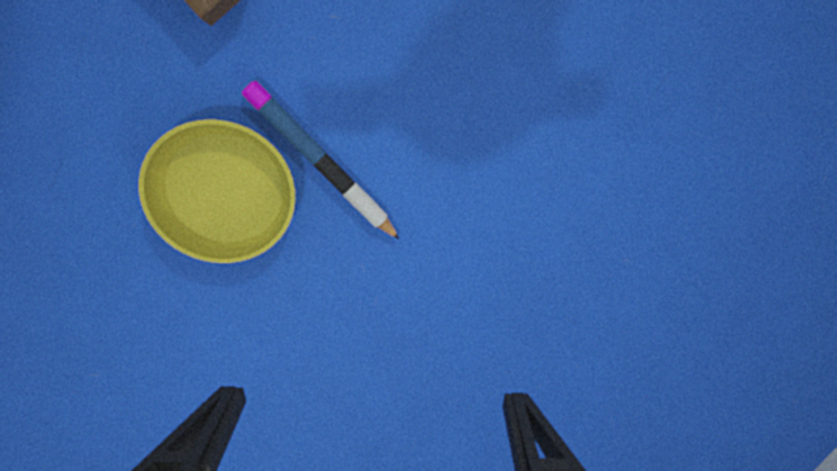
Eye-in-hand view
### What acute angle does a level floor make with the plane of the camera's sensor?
20 degrees

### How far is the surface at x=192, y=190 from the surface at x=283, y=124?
3 inches

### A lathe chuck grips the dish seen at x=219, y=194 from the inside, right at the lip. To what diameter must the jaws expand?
3 inches

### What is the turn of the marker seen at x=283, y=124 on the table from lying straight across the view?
48 degrees

